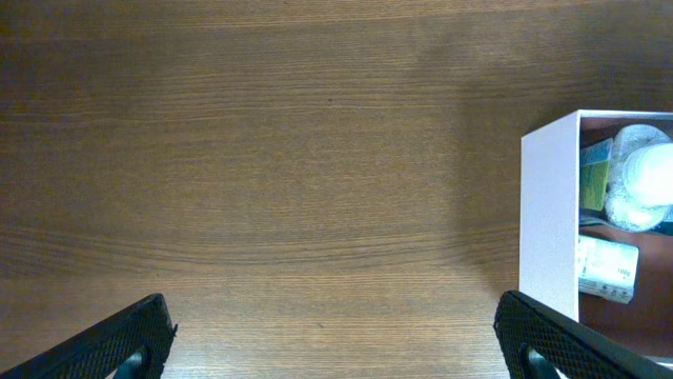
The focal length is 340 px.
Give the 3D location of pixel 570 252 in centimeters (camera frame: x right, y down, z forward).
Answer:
(18.3, 4.9, 26.7)

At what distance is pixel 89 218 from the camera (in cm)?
38.2

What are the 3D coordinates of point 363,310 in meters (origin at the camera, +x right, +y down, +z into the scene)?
(0.026, 0.125, 0.357)

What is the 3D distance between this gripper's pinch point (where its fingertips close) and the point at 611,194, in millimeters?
263

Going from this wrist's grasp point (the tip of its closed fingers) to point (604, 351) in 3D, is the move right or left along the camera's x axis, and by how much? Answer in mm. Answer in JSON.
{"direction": "right", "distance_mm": 49}

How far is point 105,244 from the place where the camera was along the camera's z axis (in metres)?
0.378

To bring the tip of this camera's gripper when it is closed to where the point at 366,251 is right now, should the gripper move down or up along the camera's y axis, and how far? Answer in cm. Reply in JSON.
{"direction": "down", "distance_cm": 3.1}

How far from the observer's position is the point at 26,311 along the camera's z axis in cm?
37.6

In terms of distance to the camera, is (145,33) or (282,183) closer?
(282,183)

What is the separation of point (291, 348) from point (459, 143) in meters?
0.281

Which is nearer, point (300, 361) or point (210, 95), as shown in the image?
point (300, 361)

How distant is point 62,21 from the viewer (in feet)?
1.336

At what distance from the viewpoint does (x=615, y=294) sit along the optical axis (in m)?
0.319

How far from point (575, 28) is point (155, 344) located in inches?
18.59

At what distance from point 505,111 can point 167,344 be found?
1.242 ft

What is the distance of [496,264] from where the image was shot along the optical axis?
13.93 inches

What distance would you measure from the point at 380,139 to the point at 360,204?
7.4 cm

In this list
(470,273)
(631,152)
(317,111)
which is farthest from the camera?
(317,111)

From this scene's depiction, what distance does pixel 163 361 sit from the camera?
0.304 ft

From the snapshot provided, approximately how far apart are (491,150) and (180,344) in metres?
0.394

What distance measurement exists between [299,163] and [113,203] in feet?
0.709

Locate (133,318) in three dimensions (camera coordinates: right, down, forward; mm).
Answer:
(-48, 30, 79)

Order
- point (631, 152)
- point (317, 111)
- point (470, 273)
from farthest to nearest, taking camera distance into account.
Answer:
point (317, 111)
point (470, 273)
point (631, 152)

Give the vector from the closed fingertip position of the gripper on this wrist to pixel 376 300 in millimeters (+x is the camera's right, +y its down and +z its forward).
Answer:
(42, 82, 262)

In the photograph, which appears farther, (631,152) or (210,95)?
(210,95)

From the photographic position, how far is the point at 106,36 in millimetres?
402

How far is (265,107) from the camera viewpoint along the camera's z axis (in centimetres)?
38.3
